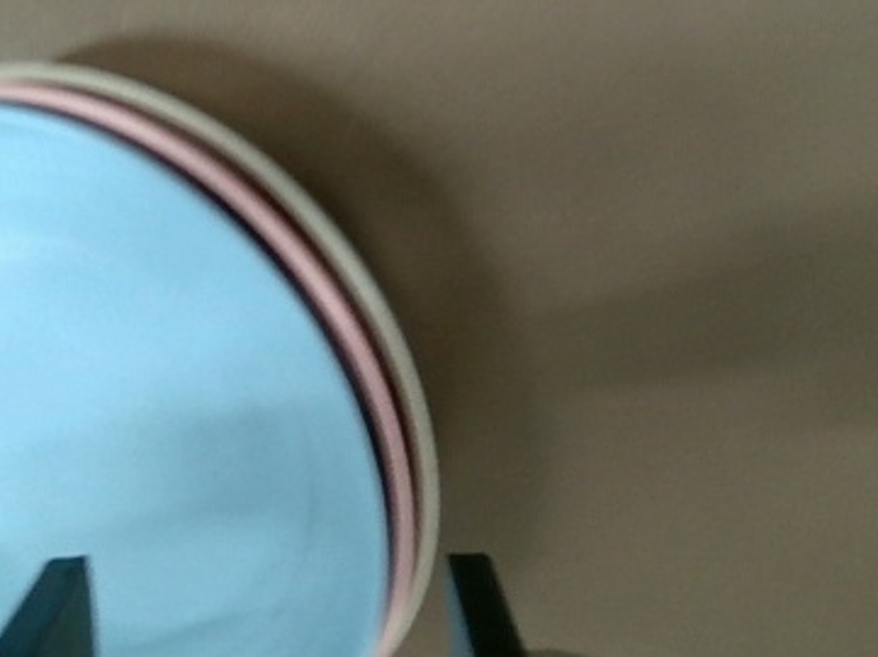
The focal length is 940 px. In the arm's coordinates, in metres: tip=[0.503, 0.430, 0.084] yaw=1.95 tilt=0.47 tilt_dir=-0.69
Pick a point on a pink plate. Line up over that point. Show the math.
Pink plate: at (363, 373)
Where the gripper would land: (373, 453)
Gap right in the picture ≈ -0.004 m
Gap up in the picture ≈ 0.017 m
Picture right, in the arm's axes = (cos(yaw), sin(yaw)) = (cos(1.95), sin(1.95)) = (-0.370, 0.929)
Picture up, in the arm's axes = (-sin(yaw), cos(yaw)) = (-0.929, -0.370)
Move = gap right · picture right + gap up · picture up = -0.004 · (-0.370, 0.929) + 0.017 · (-0.929, -0.370) = (-0.014, -0.010) m
Target = tip + move = (0.503, 0.430) + (-0.014, -0.010) = (0.489, 0.420) m
Length of the move = √((-0.014)² + (-0.010)²) = 0.017 m
Lined up before the move (within 0.02 m)? 0.017 < 0.02, so yes
